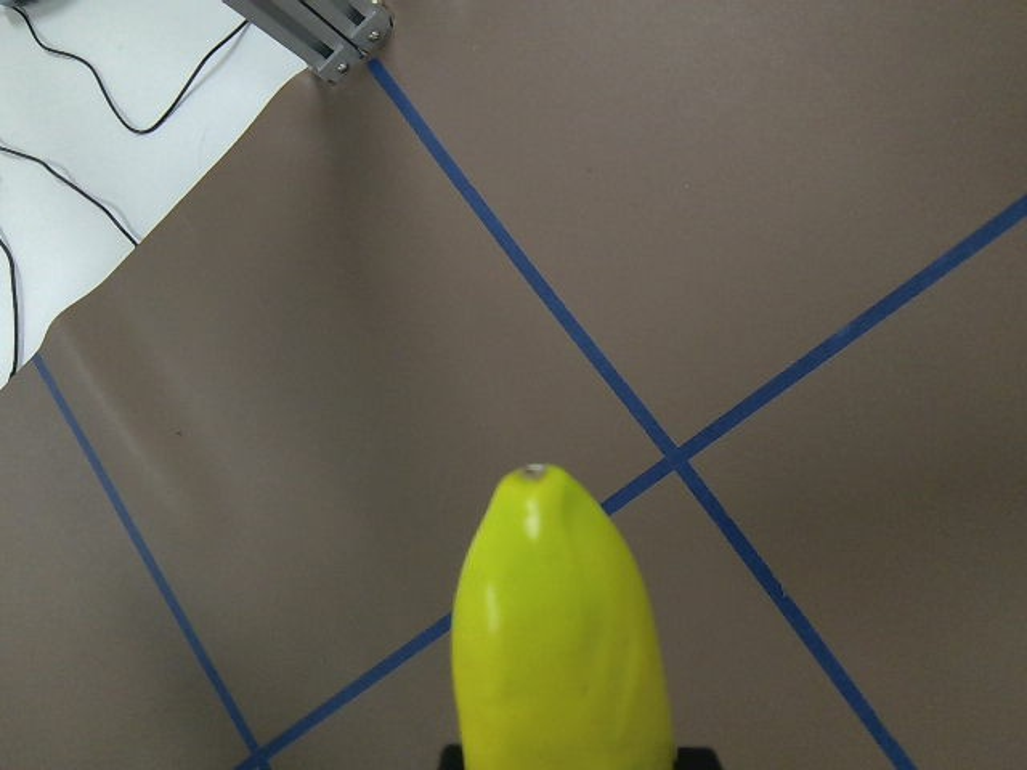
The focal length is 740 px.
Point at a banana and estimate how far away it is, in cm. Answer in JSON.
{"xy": [557, 664], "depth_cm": 12.1}
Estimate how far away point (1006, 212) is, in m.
0.417
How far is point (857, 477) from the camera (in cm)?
44.1
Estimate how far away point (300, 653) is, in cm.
56.5
